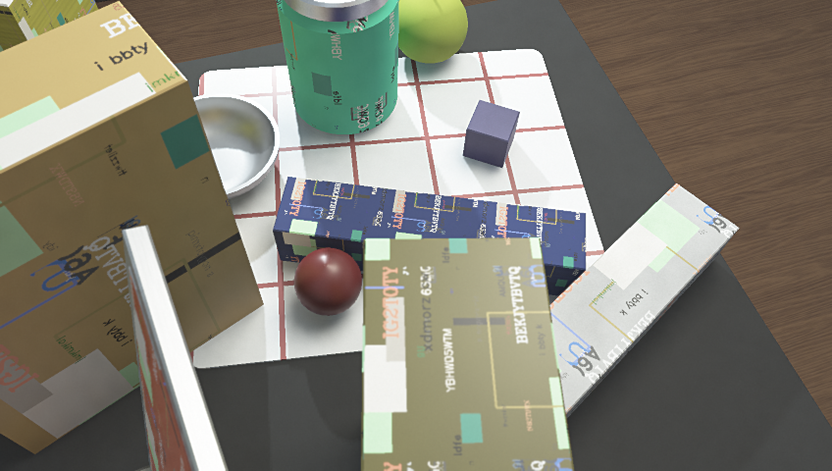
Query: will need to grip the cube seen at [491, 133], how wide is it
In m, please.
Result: 0.03 metres.
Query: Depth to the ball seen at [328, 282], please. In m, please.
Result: 0.42 metres.
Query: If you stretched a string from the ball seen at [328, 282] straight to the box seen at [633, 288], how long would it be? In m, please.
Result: 0.19 metres.
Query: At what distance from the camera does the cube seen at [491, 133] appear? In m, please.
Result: 0.50 metres.
